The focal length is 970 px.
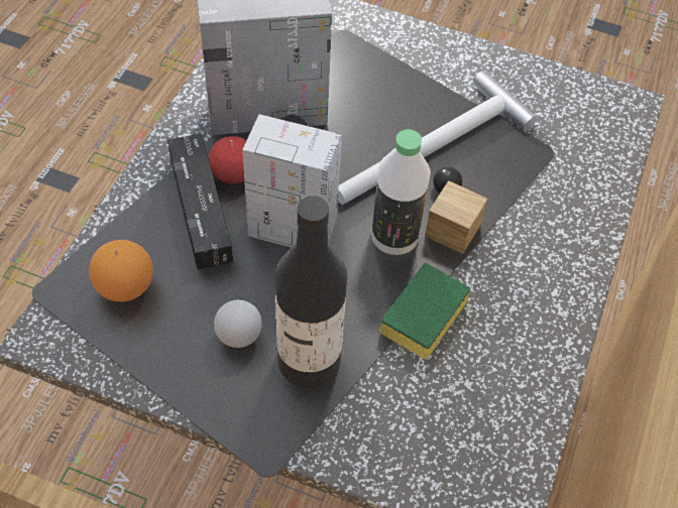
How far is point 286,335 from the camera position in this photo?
1.071 meters

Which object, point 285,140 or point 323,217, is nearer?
point 323,217

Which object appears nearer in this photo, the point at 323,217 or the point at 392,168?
the point at 323,217

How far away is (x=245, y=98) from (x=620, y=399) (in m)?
0.729

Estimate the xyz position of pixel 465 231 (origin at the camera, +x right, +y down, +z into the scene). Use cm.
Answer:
(16.1, -2.9, 123.3)

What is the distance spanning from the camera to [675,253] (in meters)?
1.454

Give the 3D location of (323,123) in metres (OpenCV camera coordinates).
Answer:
(-0.022, -0.186, 1.387)

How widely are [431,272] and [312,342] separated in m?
0.222

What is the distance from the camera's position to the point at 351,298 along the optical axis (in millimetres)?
1226

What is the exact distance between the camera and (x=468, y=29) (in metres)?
2.508

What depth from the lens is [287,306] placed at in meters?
1.019

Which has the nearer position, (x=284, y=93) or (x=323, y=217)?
(x=323, y=217)

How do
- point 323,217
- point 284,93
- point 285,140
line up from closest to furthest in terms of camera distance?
1. point 323,217
2. point 285,140
3. point 284,93

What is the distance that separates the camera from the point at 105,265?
1161 mm

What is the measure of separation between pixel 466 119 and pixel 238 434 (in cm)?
55.9

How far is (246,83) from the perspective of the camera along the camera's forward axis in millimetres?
1297

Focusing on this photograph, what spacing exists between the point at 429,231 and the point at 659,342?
0.355 meters

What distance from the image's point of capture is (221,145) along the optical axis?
128.6 centimetres

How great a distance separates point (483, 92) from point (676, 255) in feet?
1.239

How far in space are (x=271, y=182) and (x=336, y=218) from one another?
0.145 meters

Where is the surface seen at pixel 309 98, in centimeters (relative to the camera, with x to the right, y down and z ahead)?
(-4.1, -21.5, 134.0)

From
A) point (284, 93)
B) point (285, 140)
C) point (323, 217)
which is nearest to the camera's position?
point (323, 217)

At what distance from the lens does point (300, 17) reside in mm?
1219
